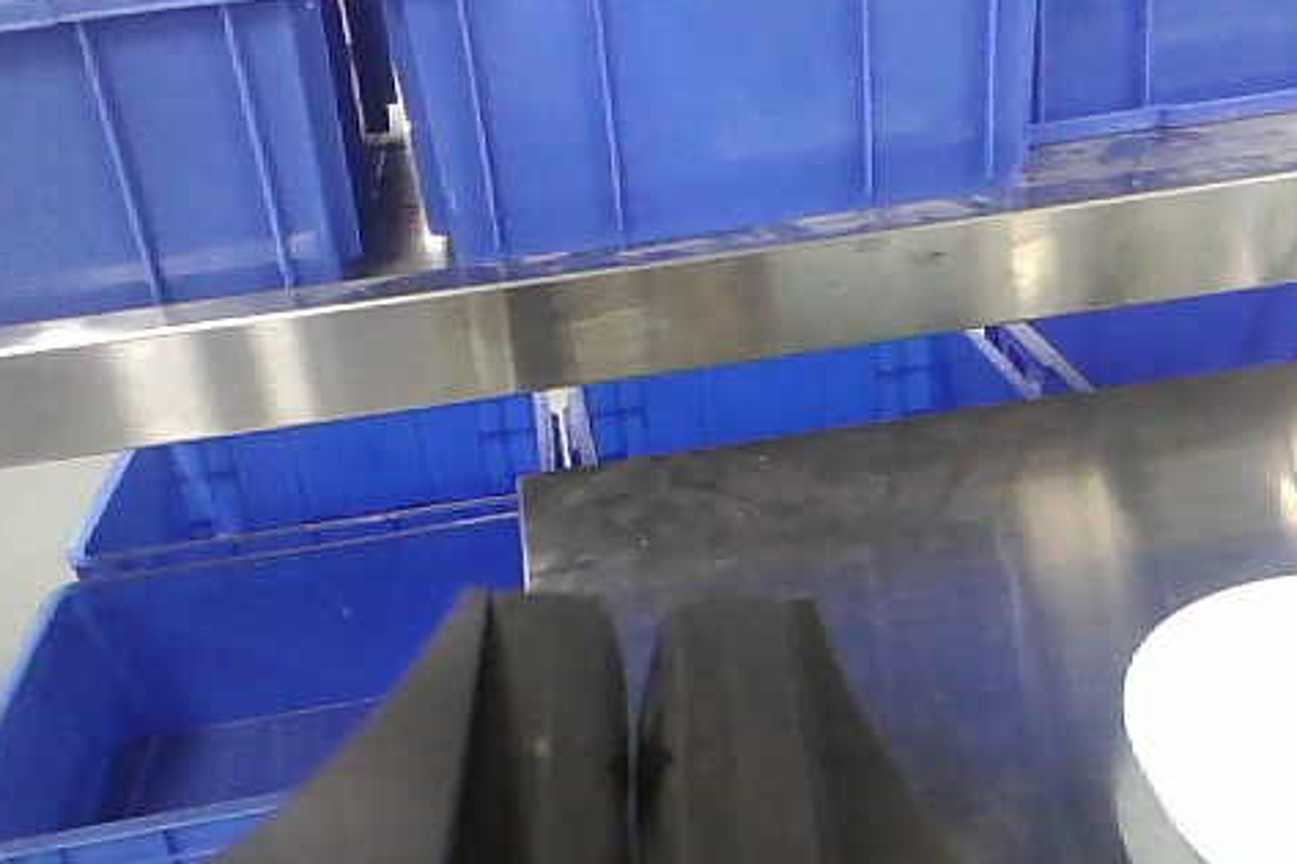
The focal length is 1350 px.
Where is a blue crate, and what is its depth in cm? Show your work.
Position in the image: (623, 72)
Endpoints: (400, 78), (1032, 5)
Size in the image = sqrt((1032 - 400)**2 + (78 - 5)**2) = 636 px
True size ~ 31.8 cm
Depth = focal length * true size / size in the image = 1350 * 31.8 / 636 = 67.5 cm
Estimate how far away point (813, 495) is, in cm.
63.1
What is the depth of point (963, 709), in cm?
48.1
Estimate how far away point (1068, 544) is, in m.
0.569
